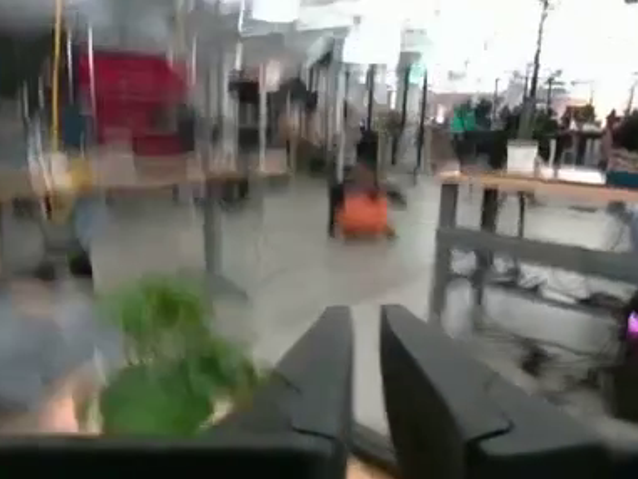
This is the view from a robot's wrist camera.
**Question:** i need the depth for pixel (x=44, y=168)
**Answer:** 225.6 cm

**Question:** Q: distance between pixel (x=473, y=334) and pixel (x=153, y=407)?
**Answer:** 244.7 cm

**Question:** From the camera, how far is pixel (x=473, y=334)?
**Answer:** 259.4 cm

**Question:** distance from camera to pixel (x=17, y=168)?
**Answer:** 213.4 cm

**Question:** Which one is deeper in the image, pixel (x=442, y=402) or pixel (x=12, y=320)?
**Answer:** pixel (x=12, y=320)

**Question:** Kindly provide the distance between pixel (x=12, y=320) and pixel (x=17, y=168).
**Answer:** 192.4 cm

